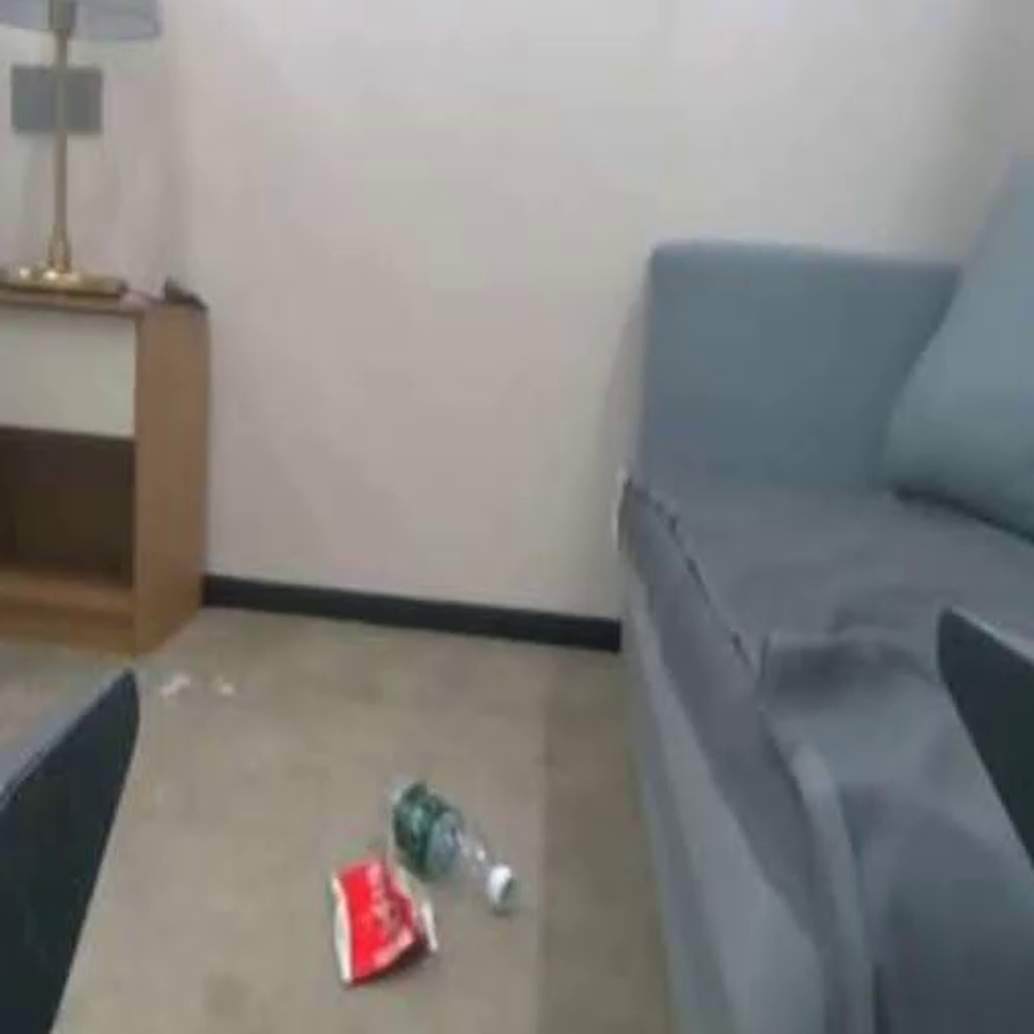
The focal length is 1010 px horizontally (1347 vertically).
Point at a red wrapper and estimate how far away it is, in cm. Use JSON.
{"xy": [383, 922], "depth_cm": 94.8}
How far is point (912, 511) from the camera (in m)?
1.29
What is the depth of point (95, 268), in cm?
193.2
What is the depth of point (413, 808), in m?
1.08
